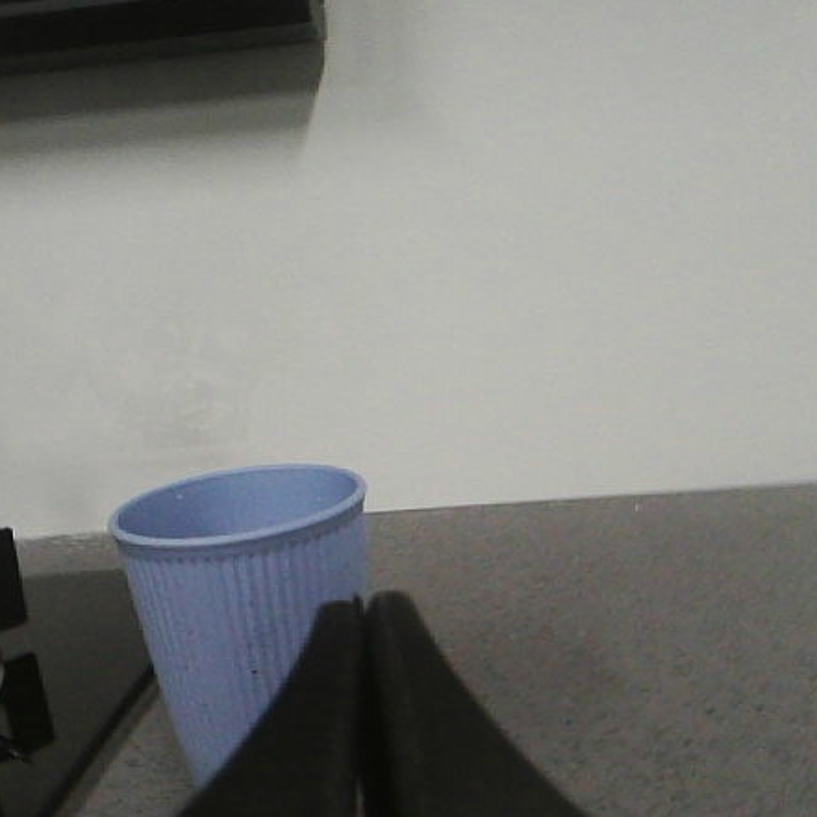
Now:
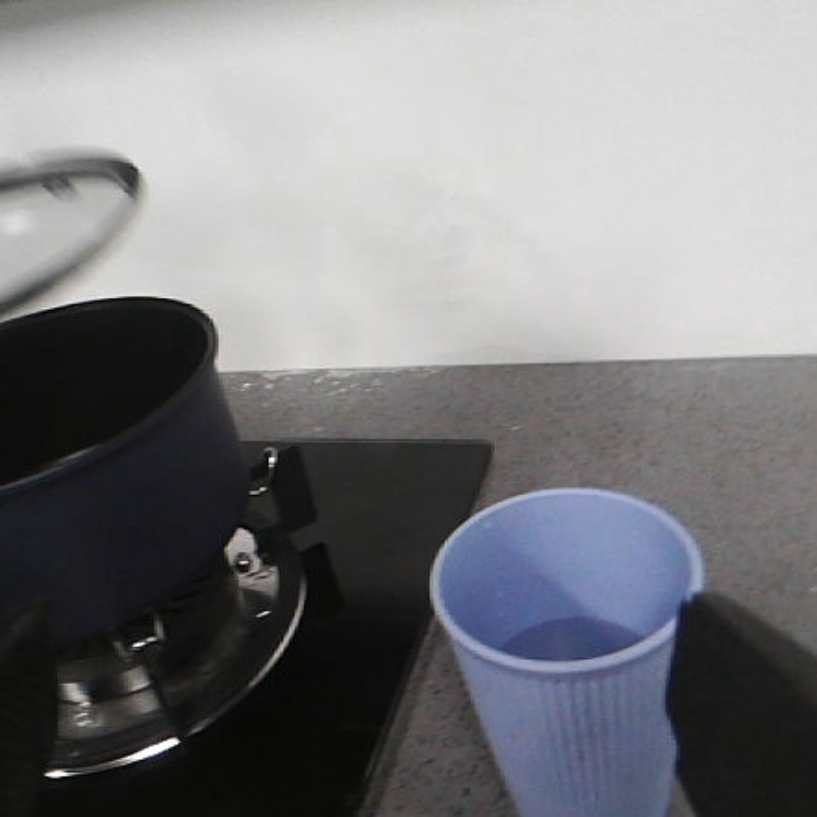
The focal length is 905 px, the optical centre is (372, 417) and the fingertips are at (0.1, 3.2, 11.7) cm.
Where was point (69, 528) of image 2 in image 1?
out of view
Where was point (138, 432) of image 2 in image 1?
out of view
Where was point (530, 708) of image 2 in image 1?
[201, 608]
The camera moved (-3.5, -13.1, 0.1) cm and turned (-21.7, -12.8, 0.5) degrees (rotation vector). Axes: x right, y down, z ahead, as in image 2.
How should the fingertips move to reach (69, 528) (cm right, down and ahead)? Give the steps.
In image 1: out of view, so can't triangulate
Estimated depth ≈ 33.2 cm
Right of the camera = (x - centre x) * depth / focal length = (69 - 372) * 33.2 / 905 = -11.1 cm
Down from the camera = (y - centre y) * depth / focal length = (528 - 417) * 33.2 / 905 = 4.1 cm
From the fingertips = (right, down, depth) - fingertips = (-11.1, 4.1, 33.2) - (0.1, 3.2, 11.7) = (-11.2, 0.9, 21.5) cm
If I closed now, would that point be between the fingertips? no
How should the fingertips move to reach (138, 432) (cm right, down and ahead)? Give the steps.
In image 1: out of view, so can't triangulate
Estimated depth ≈ 33.4 cm
Right of the camera = (x - centre x) * depth / focal length = (138 - 372) * 33.4 / 905 = -8.6 cm
Down from the camera = (y - centre y) * depth / focal length = (432 - 417) * 33.4 / 905 = 0.6 cm
From the fingertips = (right, down, depth) - fingertips = (-8.6, 0.6, 33.4) - (0.1, 3.2, 11.7) = (-8.7, -2.6, 21.7) cm
If I closed now, would that point be between the fingertips? no
